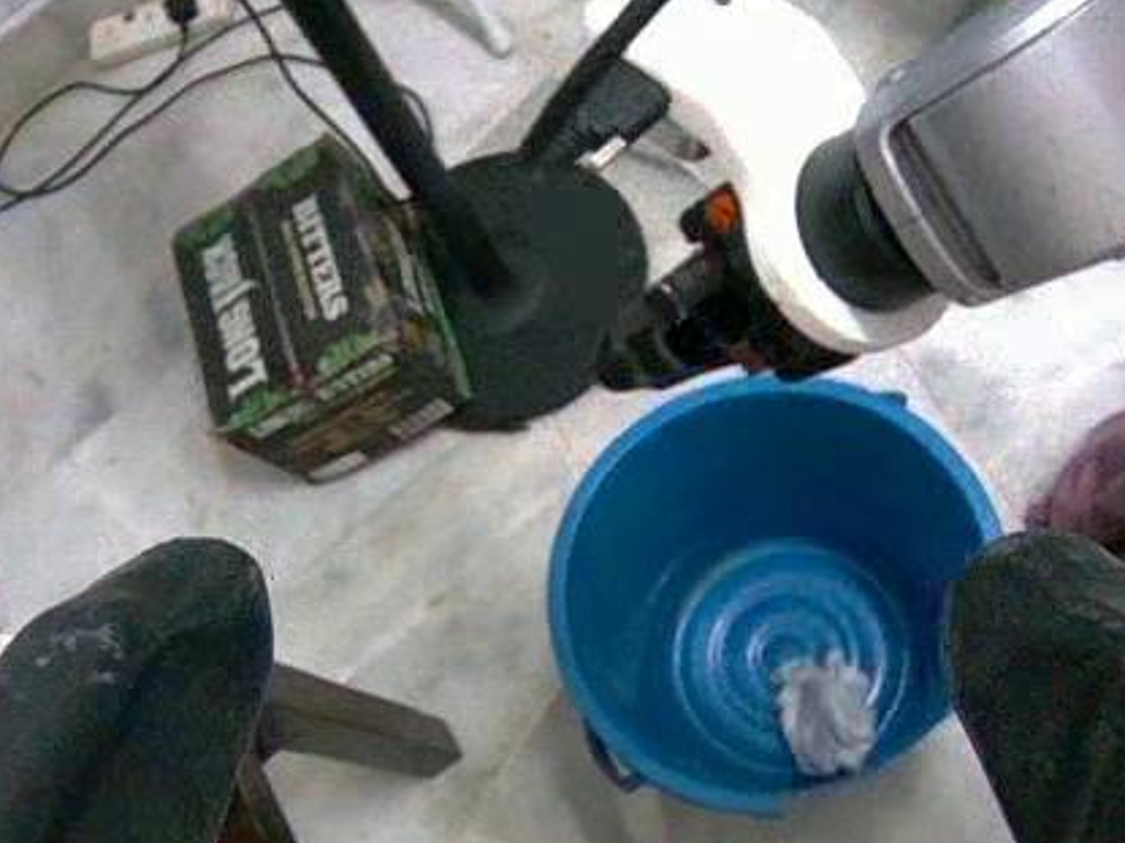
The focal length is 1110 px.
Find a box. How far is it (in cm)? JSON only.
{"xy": [323, 334], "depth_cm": 89.9}
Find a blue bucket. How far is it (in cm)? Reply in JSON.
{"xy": [768, 524], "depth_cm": 84.9}
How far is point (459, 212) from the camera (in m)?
0.912
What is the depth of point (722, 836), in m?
0.842
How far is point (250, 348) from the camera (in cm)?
92.2
